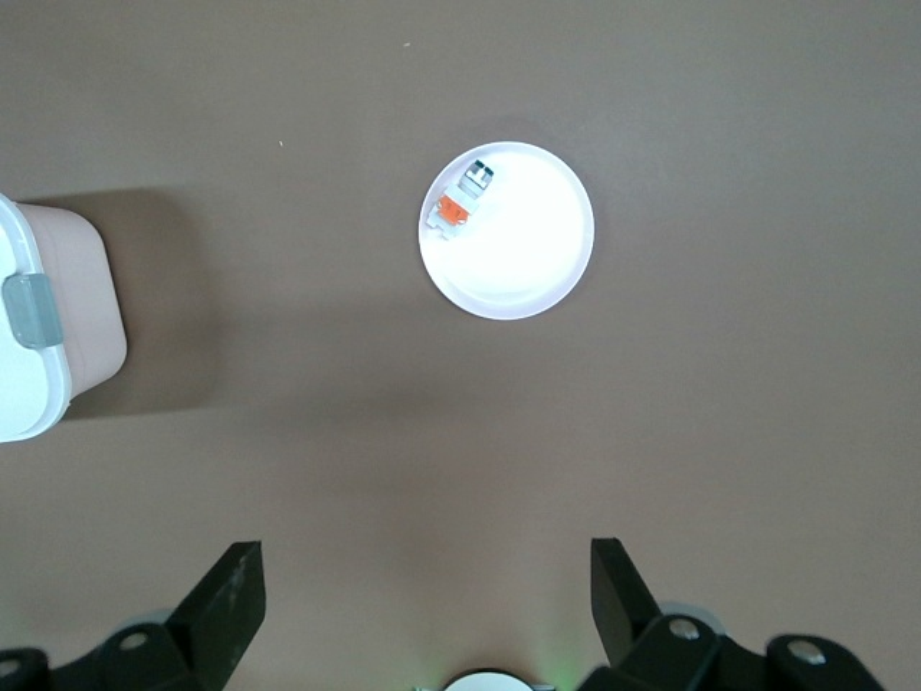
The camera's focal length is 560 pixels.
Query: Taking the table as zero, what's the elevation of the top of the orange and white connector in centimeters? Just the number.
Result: 3.0
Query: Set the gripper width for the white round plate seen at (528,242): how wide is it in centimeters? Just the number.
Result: 18.5
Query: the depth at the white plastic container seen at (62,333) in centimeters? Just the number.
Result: 50.5
